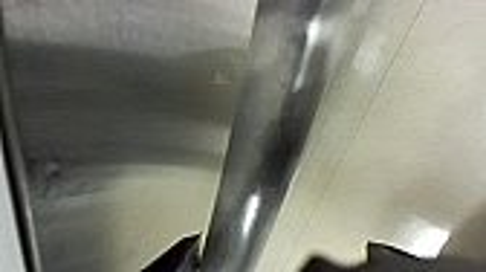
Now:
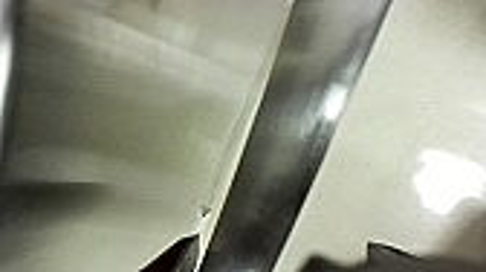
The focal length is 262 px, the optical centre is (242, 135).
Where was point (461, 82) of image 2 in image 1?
out of view
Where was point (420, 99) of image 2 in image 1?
out of view
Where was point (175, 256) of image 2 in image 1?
on the gripper
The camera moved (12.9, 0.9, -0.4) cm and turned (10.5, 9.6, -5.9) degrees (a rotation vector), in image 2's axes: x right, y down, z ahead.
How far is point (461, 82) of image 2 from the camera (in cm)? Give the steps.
Match in image 1: out of view, so can't triangulate
Estimated depth ~ 67.2 cm
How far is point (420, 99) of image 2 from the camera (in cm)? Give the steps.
Match in image 1: out of view, so can't triangulate
Estimated depth ~ 69.6 cm
